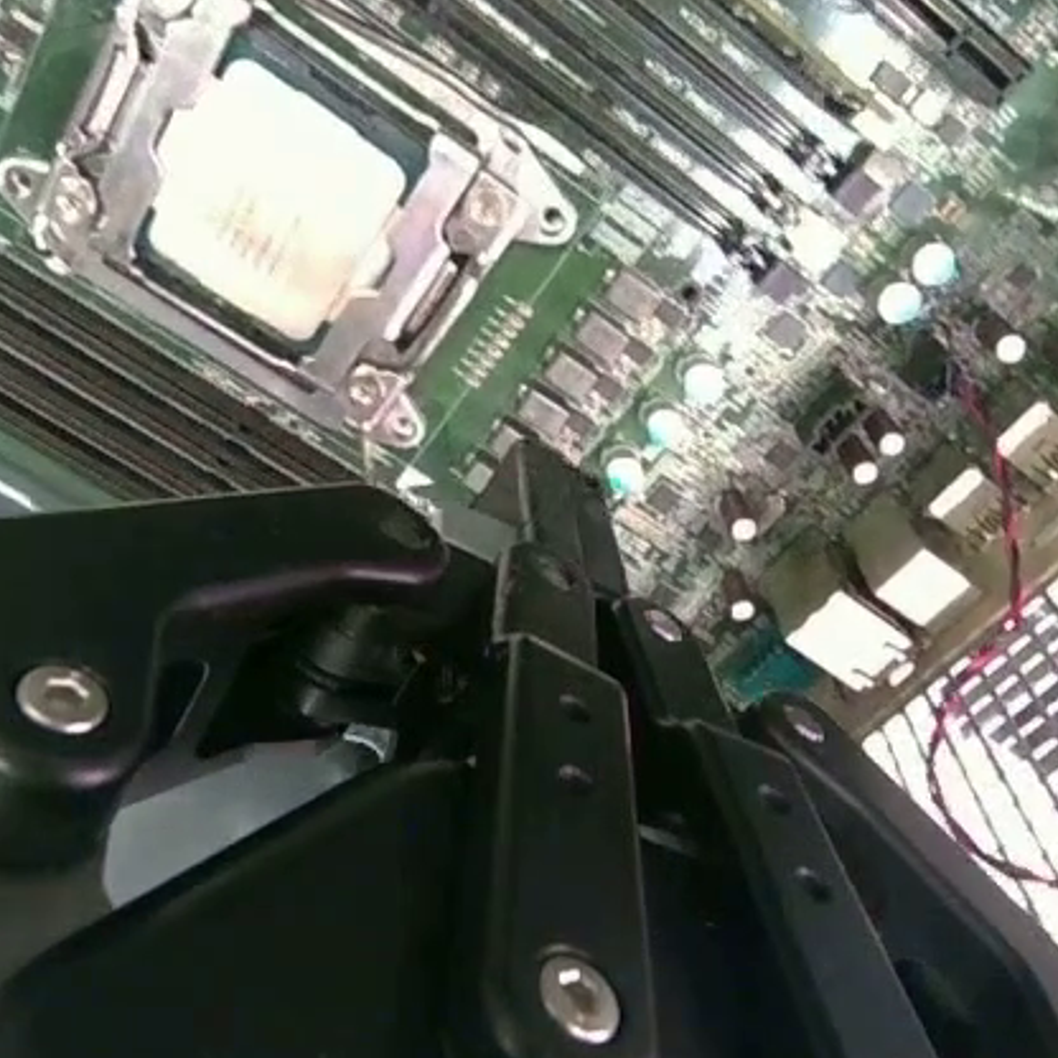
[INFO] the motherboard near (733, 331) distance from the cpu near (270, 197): 10.0 cm
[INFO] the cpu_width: 4.8 cm
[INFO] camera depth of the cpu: 19.9 cm
